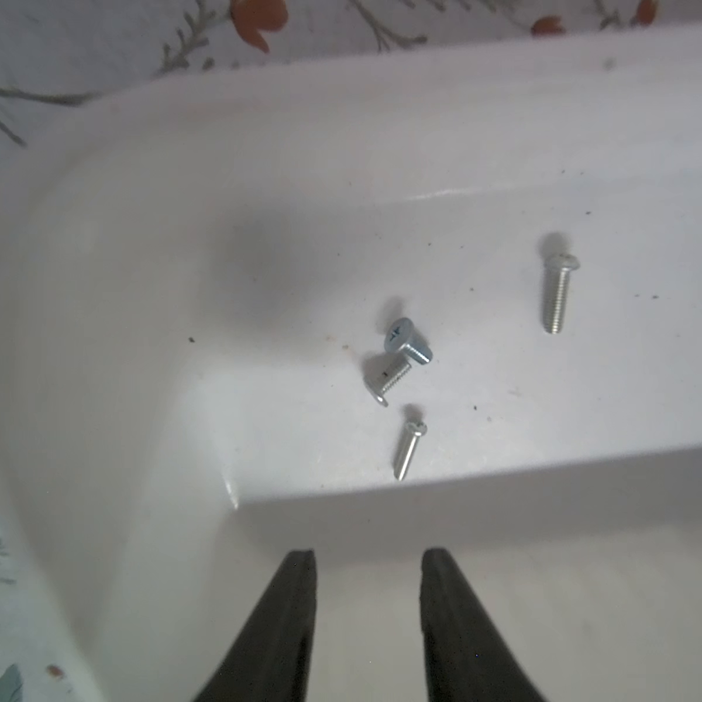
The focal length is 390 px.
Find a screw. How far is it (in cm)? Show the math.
Position in the image: (560, 264)
Edges: (560, 331), (562, 253)
Span in pixels = √((562 − 560)² + (331 − 253)²) = 78 px
Real span ≈ 2.2 cm
Distance = focal length × real span ÷ span in pixels = 390 × 2.2 ÷ 78 = 11.0 cm
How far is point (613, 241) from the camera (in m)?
0.115
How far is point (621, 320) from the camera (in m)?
0.123
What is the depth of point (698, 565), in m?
0.151
